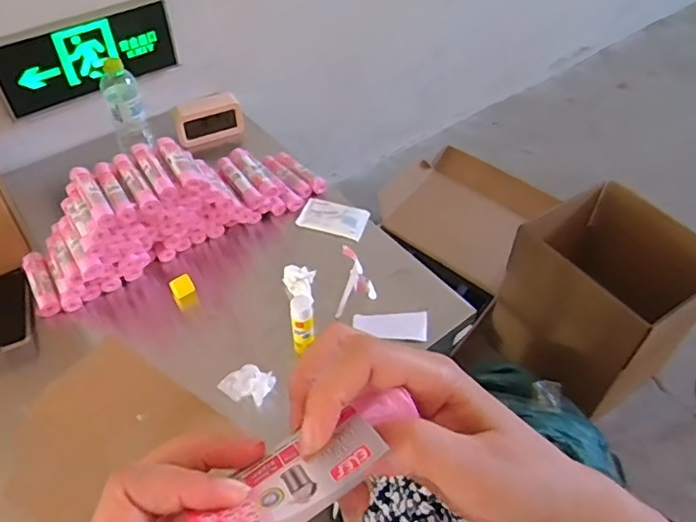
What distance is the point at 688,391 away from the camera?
55.72 inches

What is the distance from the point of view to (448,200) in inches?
65.95

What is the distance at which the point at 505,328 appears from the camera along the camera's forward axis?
1.410 meters

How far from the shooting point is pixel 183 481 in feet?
0.708

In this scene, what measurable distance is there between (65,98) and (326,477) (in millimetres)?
1098

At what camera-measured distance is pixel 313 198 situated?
1.078 meters

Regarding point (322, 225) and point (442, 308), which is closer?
point (442, 308)

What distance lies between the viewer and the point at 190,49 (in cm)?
178.5

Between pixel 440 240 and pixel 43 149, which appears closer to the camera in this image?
pixel 43 149

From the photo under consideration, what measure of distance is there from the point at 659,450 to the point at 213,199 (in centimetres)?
110.0

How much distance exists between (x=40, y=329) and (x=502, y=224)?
1239 mm

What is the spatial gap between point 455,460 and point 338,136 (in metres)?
1.923

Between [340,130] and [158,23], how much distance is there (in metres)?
1.014

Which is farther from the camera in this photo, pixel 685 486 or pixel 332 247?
pixel 685 486

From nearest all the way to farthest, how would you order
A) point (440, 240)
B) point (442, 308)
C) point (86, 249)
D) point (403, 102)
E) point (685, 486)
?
1. point (86, 249)
2. point (442, 308)
3. point (685, 486)
4. point (440, 240)
5. point (403, 102)

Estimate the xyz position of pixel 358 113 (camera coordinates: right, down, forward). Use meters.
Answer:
(0.040, -0.547, 2.031)

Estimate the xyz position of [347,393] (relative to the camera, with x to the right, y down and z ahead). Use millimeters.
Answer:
(0, 53, 231)

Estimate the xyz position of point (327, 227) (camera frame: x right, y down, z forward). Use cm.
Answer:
(-3.8, -6.2, 101.0)

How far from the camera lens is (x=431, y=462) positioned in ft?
0.729

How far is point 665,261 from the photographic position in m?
1.274

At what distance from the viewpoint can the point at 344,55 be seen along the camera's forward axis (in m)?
1.918

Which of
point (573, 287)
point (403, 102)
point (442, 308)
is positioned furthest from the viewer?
point (403, 102)

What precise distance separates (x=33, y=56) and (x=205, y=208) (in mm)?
456
